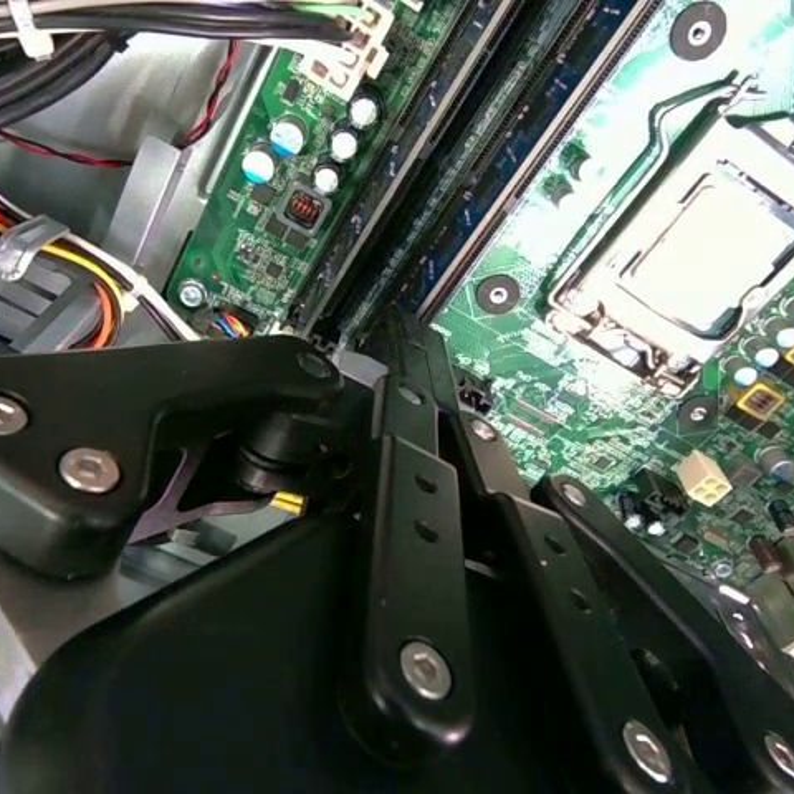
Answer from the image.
If someone claimed the processor socket is larger than the white connector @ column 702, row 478, would they be in error?
A. no B. yes
A
Sorting detections by x ascending, would the processor socket come before or after an object sitting exactly at the image centre?
A. after B. before
A
Suppose the processor socket gets the label 'smaller item' and the white connector gets 'larger item'. Is that labeling mistaken?
A. yes B. no
A
To slide the white connector away from the centre of the photo, which side of it should you push on, right or left?
A. right B. left
B
